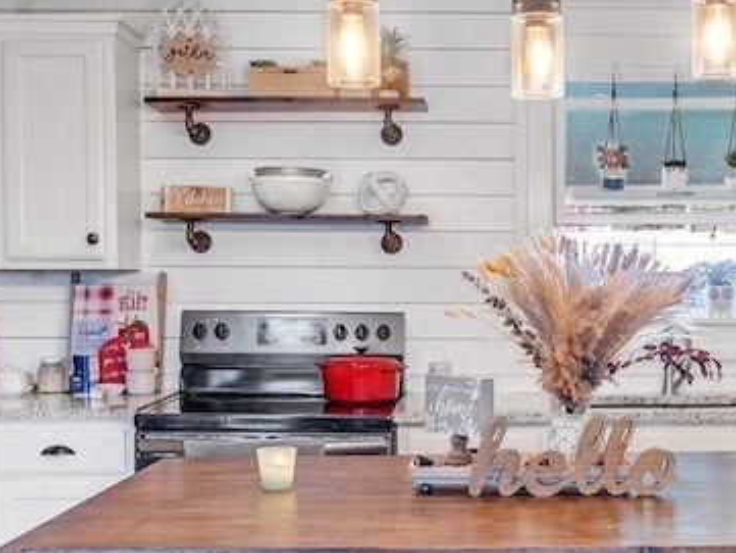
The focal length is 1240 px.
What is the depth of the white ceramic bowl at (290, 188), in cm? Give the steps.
Opposite edges: (250, 188), (330, 188)
Physical span ≈ 28.7 cm
Apparent span = 330 - 250 = 80 px
Depth = focal length * physical span / apparent span = 1240 * 28.7 / 80 = 444.9 cm
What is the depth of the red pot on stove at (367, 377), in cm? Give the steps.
Opposite edges: (321, 378), (403, 378)
Physical span ≈ 27.7 cm
Apparent span = 403 - 321 = 82 px
Depth = focal length * physical span / apparent span = 1240 * 27.7 / 82 = 418.9 cm
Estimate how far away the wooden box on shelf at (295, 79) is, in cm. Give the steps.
Opposite edges: (245, 81), (327, 79)
Physical span ≈ 29.2 cm
Apparent span = sqrt((327 - 245)^2 + (81 - 79)^2) = 82 px
Depth = focal length * physical span / apparent span = 1240 * 29.2 / 82 = 441.6 cm
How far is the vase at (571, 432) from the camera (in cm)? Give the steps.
Opposite edges: (588, 405), (564, 457)
Physical span ≈ 11.7 cm
Apparent span = sqrt((588 - 564)^2 + (457 - 405)^2) = 57 px
Depth = focal length * physical span / apparent span = 1240 * 11.7 / 57 = 254.5 cm
